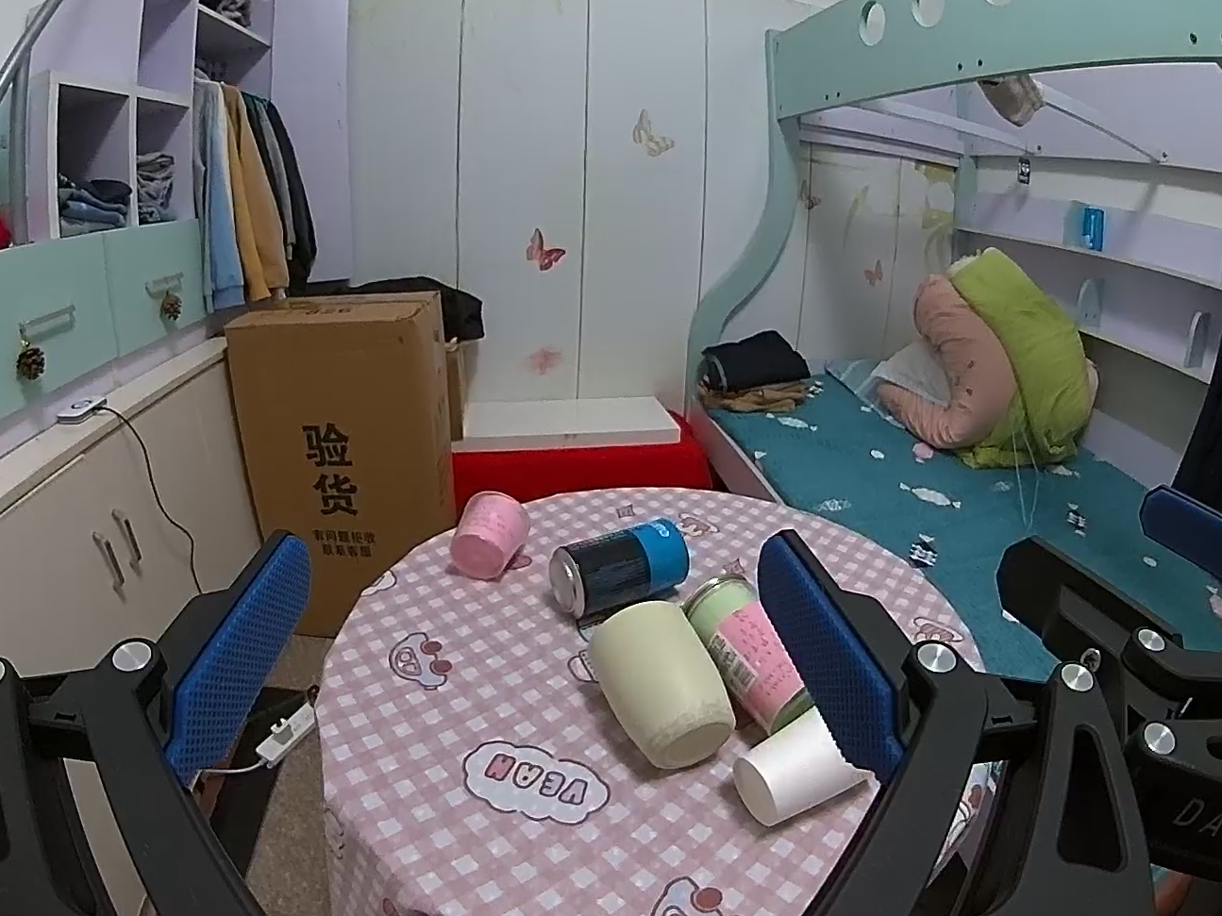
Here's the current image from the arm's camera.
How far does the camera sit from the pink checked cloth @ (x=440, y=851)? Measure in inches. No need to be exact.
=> 10 inches
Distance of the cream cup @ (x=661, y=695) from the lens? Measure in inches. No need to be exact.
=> 12 inches
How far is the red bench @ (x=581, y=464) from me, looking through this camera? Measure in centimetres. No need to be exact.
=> 160 centimetres
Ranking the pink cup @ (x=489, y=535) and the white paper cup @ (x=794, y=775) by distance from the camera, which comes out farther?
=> the pink cup
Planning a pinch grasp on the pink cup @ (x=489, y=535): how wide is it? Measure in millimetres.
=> 67 millimetres
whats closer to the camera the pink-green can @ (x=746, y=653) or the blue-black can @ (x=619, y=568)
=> the pink-green can
